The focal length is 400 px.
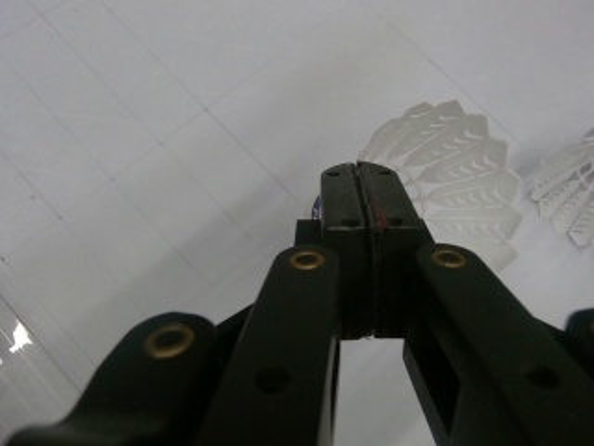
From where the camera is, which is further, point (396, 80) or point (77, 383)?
point (396, 80)

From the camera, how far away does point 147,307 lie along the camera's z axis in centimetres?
19.6

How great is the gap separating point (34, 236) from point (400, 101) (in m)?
0.202

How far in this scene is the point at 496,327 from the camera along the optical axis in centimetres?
5.8

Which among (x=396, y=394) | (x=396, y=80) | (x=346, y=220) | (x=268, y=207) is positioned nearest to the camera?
(x=346, y=220)

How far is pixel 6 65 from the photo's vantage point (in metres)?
0.227

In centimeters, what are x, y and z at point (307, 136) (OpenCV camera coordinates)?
(0.6, -4.7, 22.1)

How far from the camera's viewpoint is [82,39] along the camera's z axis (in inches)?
9.17

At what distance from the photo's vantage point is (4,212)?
20.7 cm

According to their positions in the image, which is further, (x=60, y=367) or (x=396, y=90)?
(x=396, y=90)

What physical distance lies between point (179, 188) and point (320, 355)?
0.563ft

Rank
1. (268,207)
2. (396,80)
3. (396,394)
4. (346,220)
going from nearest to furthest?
(346,220)
(396,394)
(268,207)
(396,80)

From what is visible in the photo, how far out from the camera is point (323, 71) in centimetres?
23.2

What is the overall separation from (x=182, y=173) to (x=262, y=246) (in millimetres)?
57

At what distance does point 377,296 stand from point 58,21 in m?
0.245

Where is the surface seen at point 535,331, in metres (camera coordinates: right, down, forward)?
(0.036, 0.016, 0.056)

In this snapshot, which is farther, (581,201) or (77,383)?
(581,201)

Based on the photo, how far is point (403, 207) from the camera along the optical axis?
0.323 feet

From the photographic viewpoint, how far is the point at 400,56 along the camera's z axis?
23.6 cm

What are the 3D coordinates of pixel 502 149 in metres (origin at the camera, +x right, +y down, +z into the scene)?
(0.086, -0.031, 0.160)

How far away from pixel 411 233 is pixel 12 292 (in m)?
0.193

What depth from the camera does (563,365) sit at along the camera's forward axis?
1.97 inches

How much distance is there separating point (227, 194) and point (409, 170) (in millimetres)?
94
